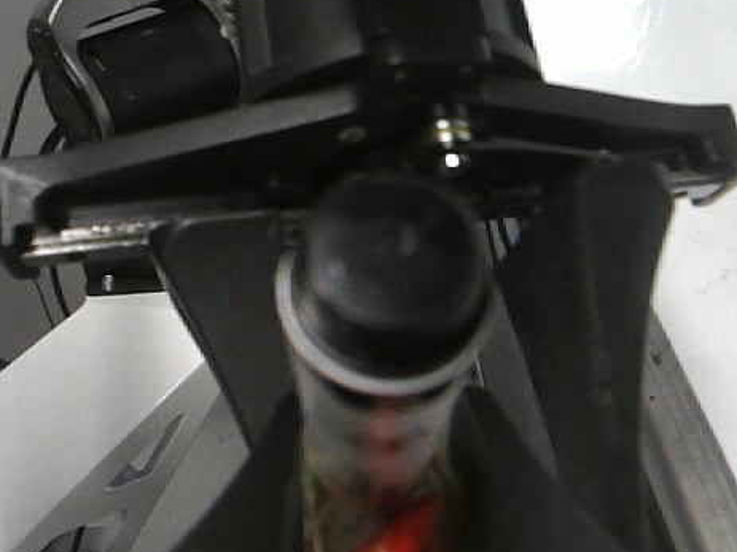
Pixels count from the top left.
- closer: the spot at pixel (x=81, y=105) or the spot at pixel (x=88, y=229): the spot at pixel (x=88, y=229)
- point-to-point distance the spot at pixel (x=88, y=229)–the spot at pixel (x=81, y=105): 26.0 centimeters
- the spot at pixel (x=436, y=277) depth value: 7.1 centimeters
